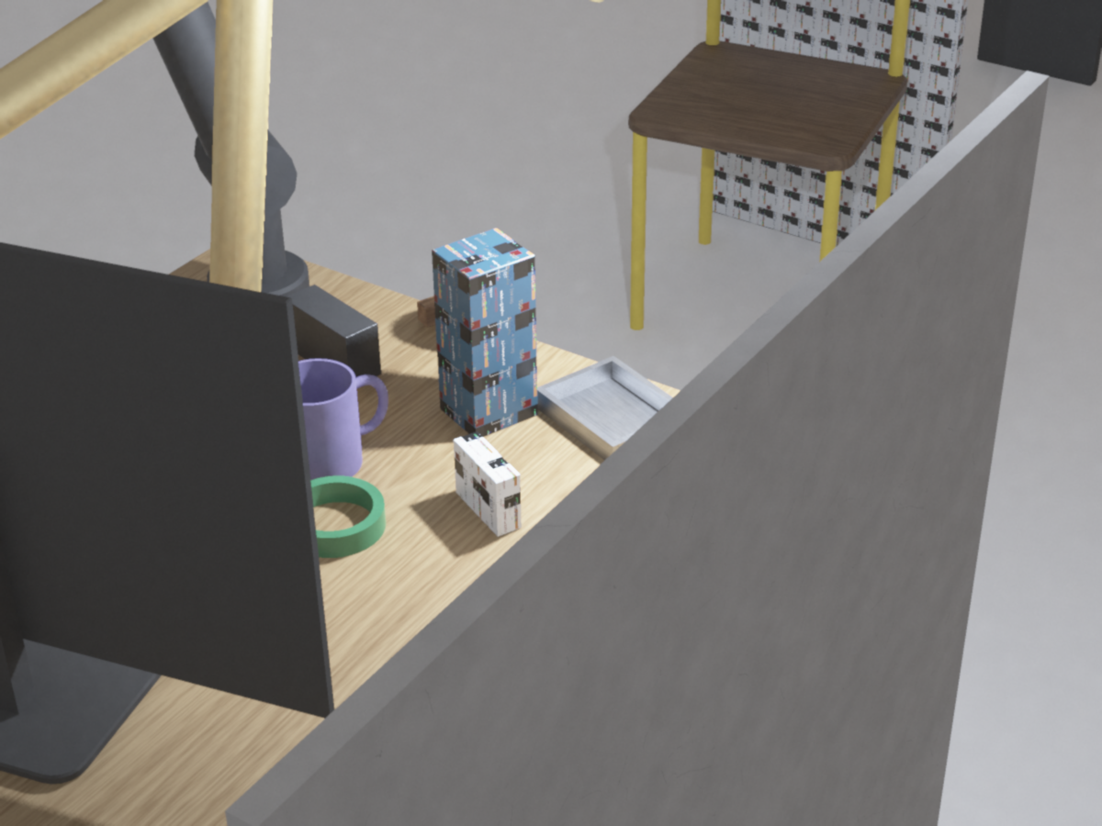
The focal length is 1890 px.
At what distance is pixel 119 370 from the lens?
4.442ft

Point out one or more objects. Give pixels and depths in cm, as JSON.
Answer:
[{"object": "block", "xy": [335, 331], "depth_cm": 196.9}, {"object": "tray", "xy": [601, 404], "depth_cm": 196.1}]

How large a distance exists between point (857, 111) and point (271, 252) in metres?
1.74

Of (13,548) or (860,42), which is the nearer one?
(13,548)

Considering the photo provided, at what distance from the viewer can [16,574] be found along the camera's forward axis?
1521 mm

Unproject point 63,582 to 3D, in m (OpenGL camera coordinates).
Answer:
(-0.389, -0.135, -1.505)

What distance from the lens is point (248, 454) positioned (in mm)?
1354

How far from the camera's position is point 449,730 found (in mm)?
1037

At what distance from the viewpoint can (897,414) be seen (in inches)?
60.18

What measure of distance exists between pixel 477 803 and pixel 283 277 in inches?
44.20

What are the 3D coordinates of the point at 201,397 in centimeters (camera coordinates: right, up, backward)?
(-24.8, 1.1, -134.0)

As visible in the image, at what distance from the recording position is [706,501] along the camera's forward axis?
1.25m

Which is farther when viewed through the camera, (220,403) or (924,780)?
(924,780)

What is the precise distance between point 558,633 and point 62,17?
4400 mm

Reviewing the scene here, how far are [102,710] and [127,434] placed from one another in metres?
0.31

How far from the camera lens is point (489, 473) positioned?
1760mm

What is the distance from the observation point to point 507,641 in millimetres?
1062

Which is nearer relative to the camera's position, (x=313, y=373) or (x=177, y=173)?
(x=313, y=373)
